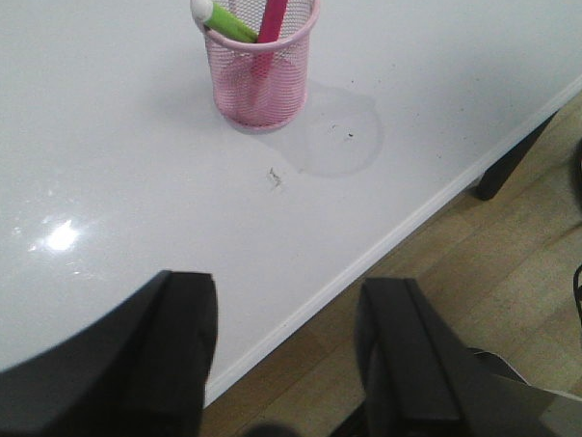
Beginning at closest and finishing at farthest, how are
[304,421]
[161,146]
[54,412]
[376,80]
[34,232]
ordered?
[54,412]
[34,232]
[161,146]
[376,80]
[304,421]

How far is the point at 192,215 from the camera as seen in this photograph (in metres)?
0.36

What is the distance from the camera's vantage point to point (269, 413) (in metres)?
0.99

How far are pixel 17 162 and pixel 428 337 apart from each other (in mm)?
380

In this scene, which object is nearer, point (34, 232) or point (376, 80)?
point (34, 232)

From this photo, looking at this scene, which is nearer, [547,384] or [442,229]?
[547,384]

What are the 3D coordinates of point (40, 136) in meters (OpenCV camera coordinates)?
(-0.205, -0.067, 0.387)

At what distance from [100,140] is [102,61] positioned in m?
0.09

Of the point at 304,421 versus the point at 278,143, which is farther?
the point at 304,421

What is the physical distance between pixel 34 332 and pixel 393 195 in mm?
274

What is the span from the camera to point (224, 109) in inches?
15.16

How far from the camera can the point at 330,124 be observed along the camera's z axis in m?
0.40

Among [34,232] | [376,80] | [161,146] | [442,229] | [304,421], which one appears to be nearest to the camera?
[34,232]

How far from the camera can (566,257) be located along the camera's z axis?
1128 millimetres

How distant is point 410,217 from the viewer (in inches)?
14.27

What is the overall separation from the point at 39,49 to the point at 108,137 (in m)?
0.12

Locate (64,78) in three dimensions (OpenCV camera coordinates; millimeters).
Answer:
(-198, -122, 411)

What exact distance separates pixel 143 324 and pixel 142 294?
0.01 meters

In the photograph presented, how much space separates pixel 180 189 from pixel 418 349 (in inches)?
11.99

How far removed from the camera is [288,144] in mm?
387

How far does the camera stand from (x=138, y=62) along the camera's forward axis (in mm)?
420

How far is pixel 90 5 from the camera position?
447 mm

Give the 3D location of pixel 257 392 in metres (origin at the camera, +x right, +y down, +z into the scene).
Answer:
(-0.069, 0.359, 1.001)
